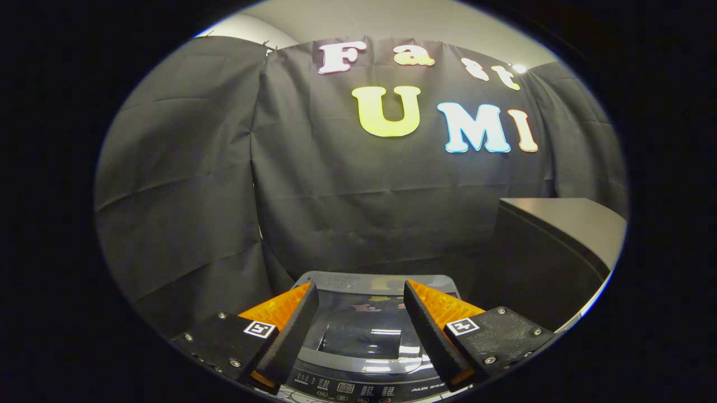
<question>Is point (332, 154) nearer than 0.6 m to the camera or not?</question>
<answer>No.</answer>
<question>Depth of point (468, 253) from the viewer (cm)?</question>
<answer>Depth: 84.4 cm.</answer>
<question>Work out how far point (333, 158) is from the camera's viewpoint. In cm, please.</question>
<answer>Point (333, 158) sits about 76.0 cm away.</answer>
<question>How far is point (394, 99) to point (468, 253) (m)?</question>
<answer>Close to 0.973 m.</answer>
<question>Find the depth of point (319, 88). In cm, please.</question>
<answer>Maybe 67.6 cm.</answer>
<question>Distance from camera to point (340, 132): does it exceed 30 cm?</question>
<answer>Yes.</answer>
